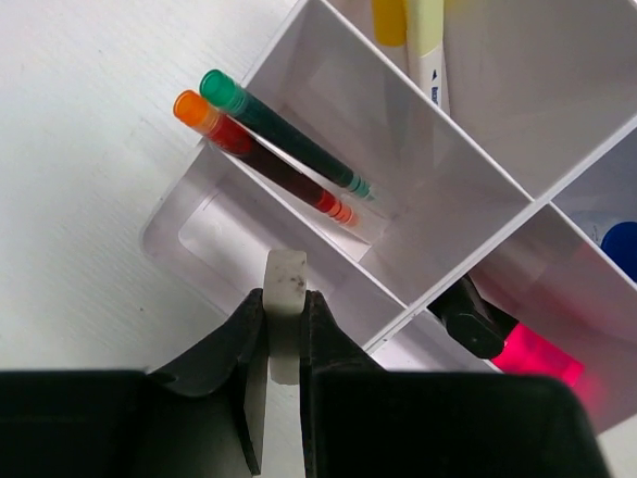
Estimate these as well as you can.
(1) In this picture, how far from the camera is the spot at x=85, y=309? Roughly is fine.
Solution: 222 mm
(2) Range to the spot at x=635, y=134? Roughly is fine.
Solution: 151 mm
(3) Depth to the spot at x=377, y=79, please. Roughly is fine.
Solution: 140 mm
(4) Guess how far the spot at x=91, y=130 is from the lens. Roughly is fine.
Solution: 219 mm
